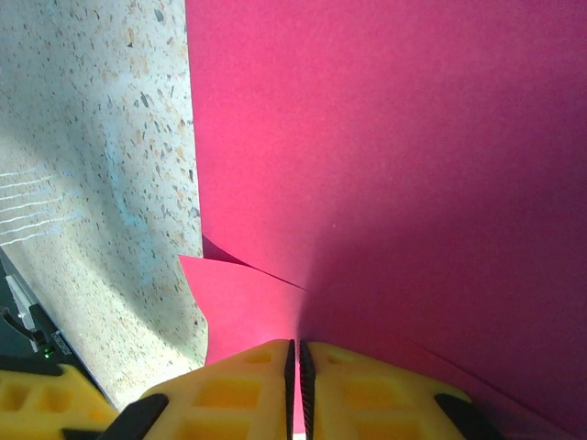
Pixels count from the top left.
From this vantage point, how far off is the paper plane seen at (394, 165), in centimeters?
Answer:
It's 6.0 cm away.
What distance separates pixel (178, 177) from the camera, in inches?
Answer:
Pixel (178, 177) sits about 4.4 in away.
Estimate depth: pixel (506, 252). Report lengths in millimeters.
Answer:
52 mm from the camera.
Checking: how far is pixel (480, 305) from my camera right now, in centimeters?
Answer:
I'd say 5.7 cm.
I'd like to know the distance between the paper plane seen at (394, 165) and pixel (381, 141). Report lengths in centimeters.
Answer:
It's about 0.5 cm.
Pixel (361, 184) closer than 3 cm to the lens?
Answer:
No
